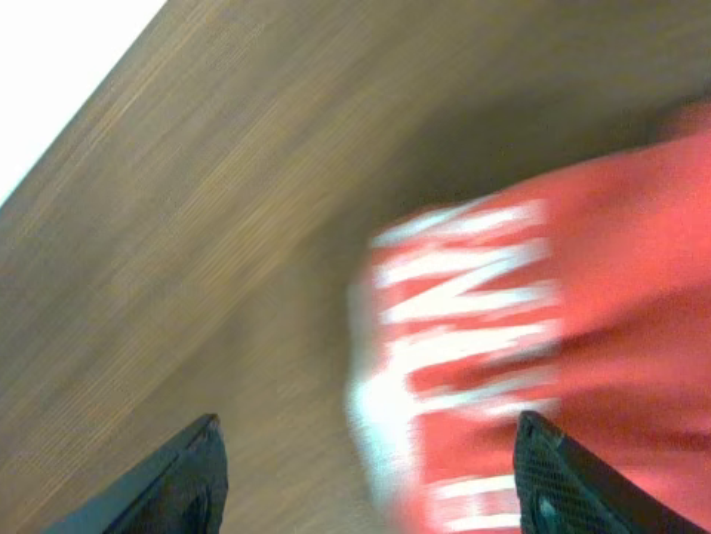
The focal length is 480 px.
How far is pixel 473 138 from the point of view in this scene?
20.8 centimetres

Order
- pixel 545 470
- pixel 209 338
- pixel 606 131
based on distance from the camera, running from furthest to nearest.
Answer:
pixel 209 338, pixel 606 131, pixel 545 470

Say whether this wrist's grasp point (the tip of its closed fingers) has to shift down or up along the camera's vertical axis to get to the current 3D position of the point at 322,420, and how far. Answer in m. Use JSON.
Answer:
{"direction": "down", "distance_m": 0.038}

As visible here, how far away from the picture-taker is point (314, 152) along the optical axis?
230mm

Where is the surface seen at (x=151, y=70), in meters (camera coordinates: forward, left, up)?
(0.258, 0.108, 0.104)

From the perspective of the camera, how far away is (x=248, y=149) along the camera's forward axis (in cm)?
24.0

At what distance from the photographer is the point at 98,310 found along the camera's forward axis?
10.51 inches

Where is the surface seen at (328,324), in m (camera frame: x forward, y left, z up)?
(0.227, 0.013, -0.027)

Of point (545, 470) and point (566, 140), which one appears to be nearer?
point (545, 470)

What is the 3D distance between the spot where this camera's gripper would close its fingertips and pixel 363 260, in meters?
0.13

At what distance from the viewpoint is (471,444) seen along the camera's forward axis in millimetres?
173

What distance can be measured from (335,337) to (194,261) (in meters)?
0.08

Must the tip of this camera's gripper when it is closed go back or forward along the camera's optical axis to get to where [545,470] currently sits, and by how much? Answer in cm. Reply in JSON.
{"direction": "back", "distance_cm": 1.8}

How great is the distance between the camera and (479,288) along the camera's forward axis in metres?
0.17

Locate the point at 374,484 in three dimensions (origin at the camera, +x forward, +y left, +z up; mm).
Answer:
(220, -9, -100)

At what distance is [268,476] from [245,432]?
2.4 centimetres

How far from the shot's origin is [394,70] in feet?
0.72

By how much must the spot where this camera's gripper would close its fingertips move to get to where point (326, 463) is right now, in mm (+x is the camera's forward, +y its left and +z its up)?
(132, 16, -59)

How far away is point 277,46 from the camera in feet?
0.77

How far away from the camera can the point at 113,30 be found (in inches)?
10.07

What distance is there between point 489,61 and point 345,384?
15.8cm

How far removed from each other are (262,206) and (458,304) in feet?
0.38

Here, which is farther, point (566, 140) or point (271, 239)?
point (271, 239)

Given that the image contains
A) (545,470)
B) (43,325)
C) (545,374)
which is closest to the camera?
(545,470)

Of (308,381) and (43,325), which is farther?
(43,325)

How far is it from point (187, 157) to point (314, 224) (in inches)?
3.12
